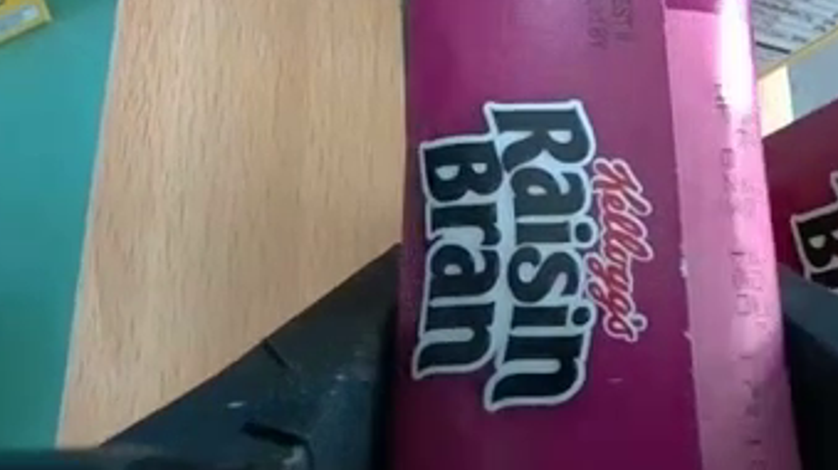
does the Raisin Bran box near <574, 278> fall within 2 cm of gripper tips
(Y/N)
N
